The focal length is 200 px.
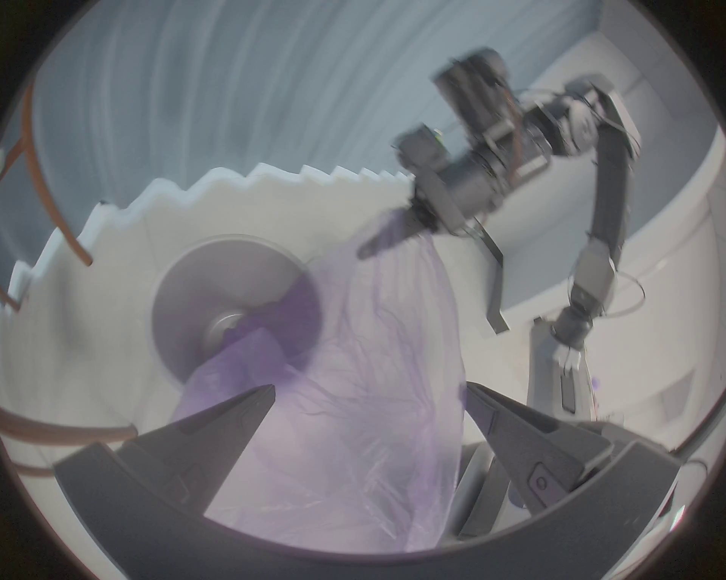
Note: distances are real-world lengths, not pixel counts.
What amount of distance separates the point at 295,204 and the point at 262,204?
0.127m

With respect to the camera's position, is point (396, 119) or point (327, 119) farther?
point (396, 119)

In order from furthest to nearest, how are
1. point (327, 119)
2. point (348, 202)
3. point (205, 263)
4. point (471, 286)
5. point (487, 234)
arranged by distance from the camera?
point (487, 234) > point (471, 286) > point (348, 202) > point (327, 119) > point (205, 263)

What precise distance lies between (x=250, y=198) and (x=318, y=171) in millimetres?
351

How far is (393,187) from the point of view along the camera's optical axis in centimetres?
114.4

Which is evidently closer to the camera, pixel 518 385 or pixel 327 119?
pixel 327 119

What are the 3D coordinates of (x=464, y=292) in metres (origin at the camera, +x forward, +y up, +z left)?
(0.997, -0.009, -0.559)

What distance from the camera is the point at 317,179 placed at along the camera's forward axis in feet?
2.663

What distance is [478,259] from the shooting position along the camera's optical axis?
1.338 meters

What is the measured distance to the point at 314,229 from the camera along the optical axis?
0.672 m

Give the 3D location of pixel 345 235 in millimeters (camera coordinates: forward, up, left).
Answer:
(736, 212, 67)

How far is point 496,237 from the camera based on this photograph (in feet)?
5.343

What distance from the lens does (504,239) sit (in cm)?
158.4

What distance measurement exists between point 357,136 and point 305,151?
0.263 metres

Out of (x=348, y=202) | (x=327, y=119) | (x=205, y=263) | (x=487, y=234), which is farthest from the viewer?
(x=487, y=234)

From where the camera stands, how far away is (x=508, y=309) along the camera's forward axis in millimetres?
940

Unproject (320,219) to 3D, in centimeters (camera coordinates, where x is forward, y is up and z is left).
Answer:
(70.8, 26.7, 16.1)

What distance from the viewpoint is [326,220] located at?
2.374 ft

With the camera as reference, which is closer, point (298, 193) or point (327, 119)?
point (327, 119)

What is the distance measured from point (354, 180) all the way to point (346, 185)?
0.286 ft

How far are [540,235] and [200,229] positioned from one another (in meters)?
2.280

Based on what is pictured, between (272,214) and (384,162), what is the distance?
76.0cm

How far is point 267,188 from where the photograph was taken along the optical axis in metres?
0.640
